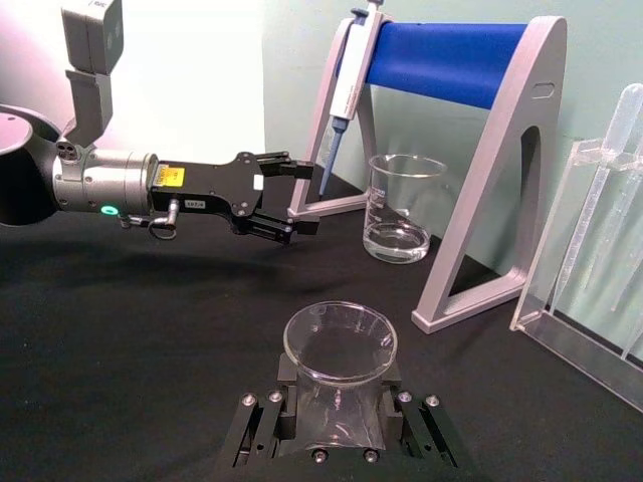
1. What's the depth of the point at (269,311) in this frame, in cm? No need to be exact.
40 cm
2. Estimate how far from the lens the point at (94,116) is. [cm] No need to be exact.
29 cm
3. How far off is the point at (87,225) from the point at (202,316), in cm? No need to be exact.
29 cm
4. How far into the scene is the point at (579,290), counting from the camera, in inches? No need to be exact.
16 in
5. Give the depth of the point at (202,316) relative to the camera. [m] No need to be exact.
0.39 m
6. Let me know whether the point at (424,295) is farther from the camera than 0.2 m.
Yes
